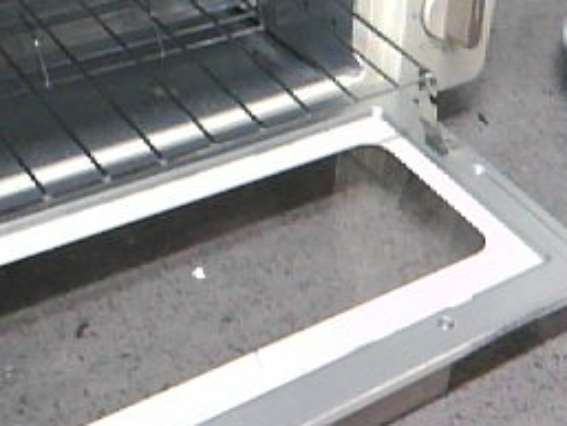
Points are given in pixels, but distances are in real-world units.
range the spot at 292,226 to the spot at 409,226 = 56 mm
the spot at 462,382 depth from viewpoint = 435 mm
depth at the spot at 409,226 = 514 mm
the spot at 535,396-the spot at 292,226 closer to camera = the spot at 535,396
